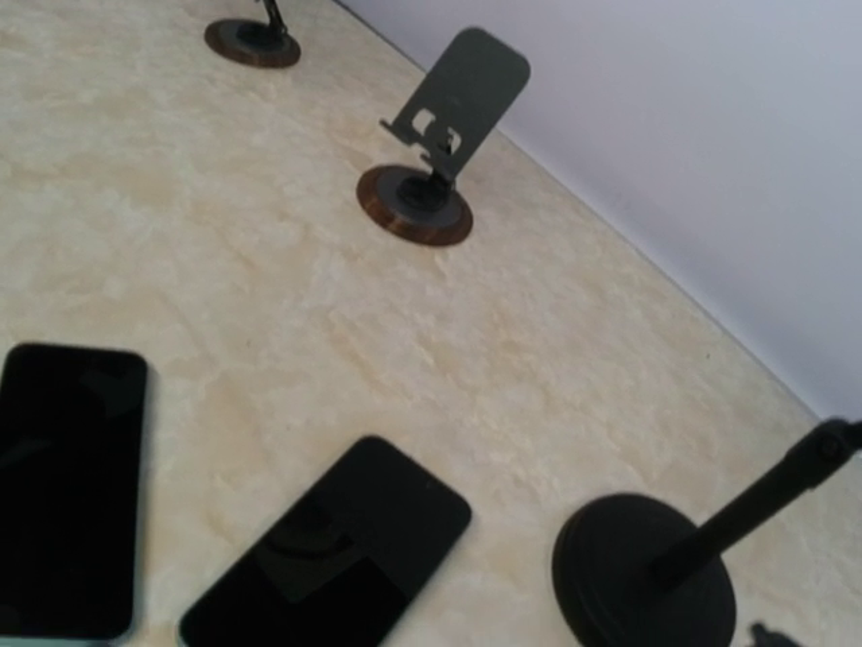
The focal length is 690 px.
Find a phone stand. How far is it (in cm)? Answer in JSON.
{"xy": [480, 74], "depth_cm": 45.4}
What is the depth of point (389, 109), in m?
0.63
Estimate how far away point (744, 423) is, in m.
0.49
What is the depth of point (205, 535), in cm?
28.9
